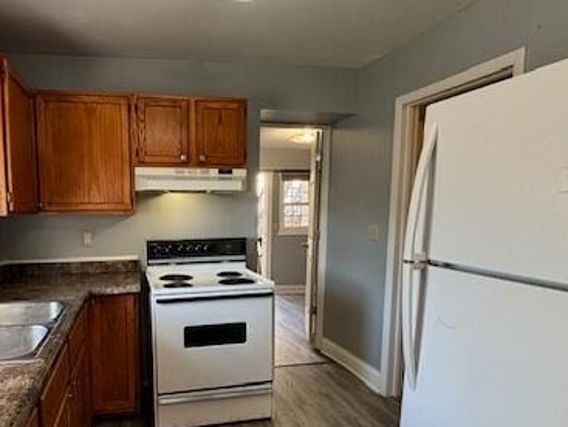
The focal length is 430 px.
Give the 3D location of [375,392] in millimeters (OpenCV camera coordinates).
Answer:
(642, 1317, 3157)

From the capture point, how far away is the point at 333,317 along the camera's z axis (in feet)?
12.5

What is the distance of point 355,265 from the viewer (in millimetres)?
3518

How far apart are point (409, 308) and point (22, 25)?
2.54m

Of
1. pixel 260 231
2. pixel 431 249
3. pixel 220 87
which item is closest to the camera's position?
pixel 431 249

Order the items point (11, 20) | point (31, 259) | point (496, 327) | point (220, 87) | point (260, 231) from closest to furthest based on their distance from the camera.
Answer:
point (496, 327), point (11, 20), point (31, 259), point (220, 87), point (260, 231)

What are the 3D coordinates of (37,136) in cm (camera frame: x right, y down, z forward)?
(-154, -48, 249)

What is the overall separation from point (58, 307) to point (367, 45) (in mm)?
2550

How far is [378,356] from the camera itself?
3.21 m

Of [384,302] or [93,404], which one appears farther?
[384,302]

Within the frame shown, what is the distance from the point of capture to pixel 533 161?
1.17 meters

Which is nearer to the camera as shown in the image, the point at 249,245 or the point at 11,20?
the point at 11,20

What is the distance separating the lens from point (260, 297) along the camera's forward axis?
8.34 feet

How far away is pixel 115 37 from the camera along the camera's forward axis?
2.65m

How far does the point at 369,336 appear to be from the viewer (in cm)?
333

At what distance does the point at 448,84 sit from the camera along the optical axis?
8.85ft

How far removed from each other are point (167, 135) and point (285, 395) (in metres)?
1.99

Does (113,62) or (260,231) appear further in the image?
(260,231)

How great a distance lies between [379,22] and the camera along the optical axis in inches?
108

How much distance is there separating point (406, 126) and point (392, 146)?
158 mm

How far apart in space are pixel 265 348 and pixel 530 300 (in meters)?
1.69

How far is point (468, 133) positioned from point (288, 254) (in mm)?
5350

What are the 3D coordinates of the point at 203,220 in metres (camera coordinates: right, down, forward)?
(-0.62, 0.06, 3.16)
